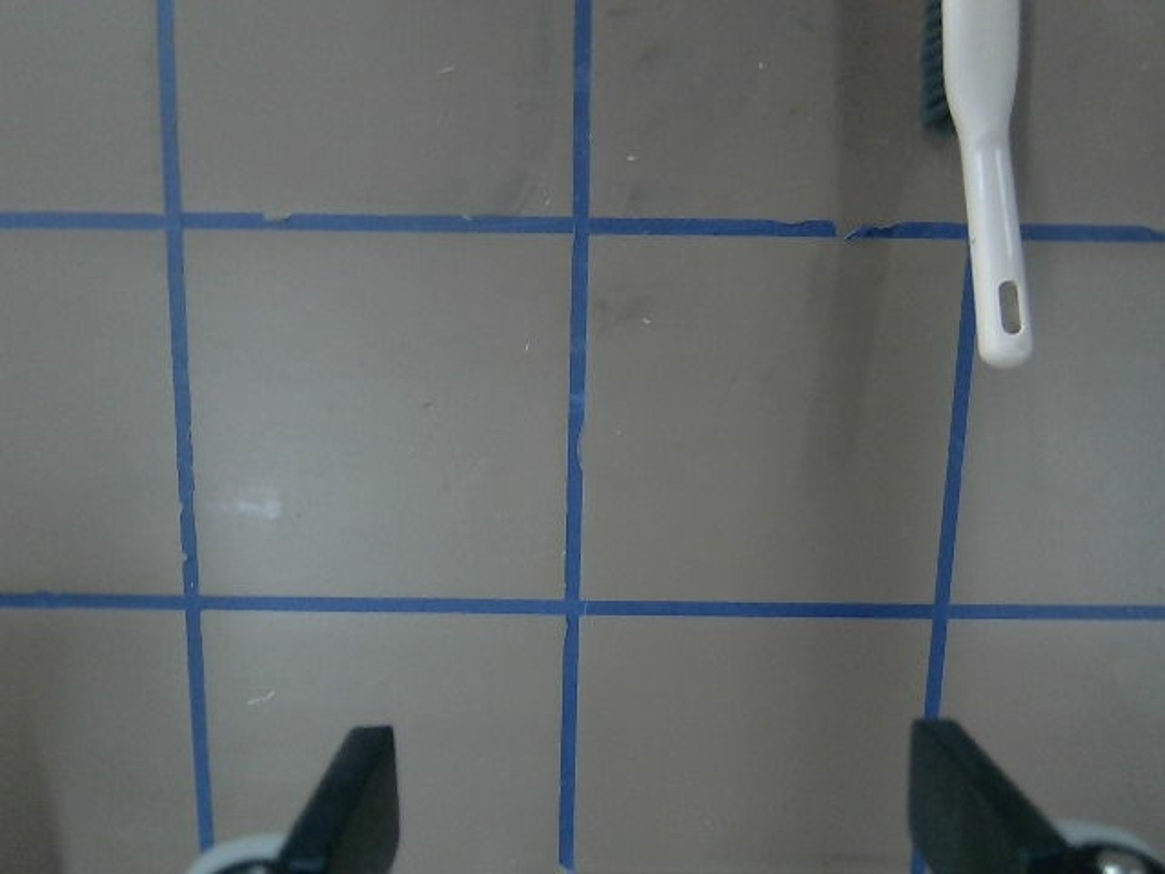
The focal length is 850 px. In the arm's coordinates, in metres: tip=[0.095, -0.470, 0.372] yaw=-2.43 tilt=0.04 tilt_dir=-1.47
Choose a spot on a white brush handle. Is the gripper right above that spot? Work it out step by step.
White brush handle: pixel (980, 28)
Spot straight below the gripper: (597, 491)
Gap right in the image: about 0.203 m
Gap up in the image: about 0.248 m
Image right, in the arm's axes = (cos(yaw), sin(yaw)) = (cos(-2.43), sin(-2.43)) = (-0.757, -0.653)
Image up, in the arm's axes = (-sin(yaw), cos(yaw)) = (0.653, -0.757)
Move = gap right * image right + gap up * image up = 0.203 * (-0.757, -0.653) + 0.248 * (0.653, -0.757) = (0.008, -0.320) m
Goal = tip + move = (0.095, -0.470) + (0.008, -0.320) = (0.103, -0.790) m
Distance to move = sqrt(0.008^2 + (-0.320)^2) = 0.320 m
Lined up (within 0.02 m)? 0.320 >= 0.02, so no
